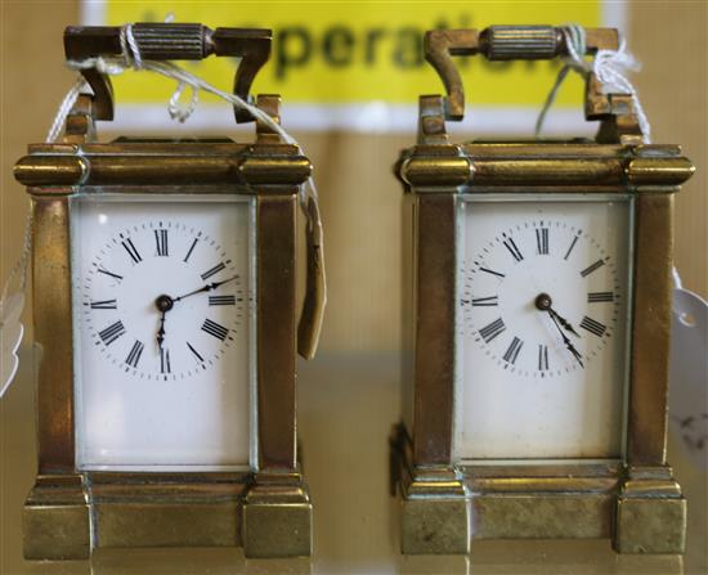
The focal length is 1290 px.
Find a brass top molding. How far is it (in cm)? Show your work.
Pixel: (542, 169)
Edges: (398, 169), (694, 166)
Apparent span = √((694 - 398)² + (169 - 166)²) = 296 px
True span ≈ 5.7 cm
Depth = focal length × true span / apparent span = 1290 × 5.7 / 296 = 24.8 cm
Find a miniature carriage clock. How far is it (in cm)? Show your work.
Pixel: (166, 324)
Edges: (162, 27), (166, 544)
Apparent span = √((166 - 162)² + (544 - 27)²) = 517 px
True span ≈ 9.9 cm
Depth = focal length × true span / apparent span = 1290 × 9.9 / 517 = 24.7 cm
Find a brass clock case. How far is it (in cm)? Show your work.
Pixel: (166, 171)
Edges: (162, 25), (166, 546)
Apparent span = √((166 - 162)² + (546 - 25)²) = 521 px
True span ≈ 9.9 cm
Depth = focal length × true span / apparent span = 1290 × 9.9 / 521 = 24.5 cm
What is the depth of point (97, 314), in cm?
24.9
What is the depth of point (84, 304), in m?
0.248
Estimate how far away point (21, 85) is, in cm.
32.8
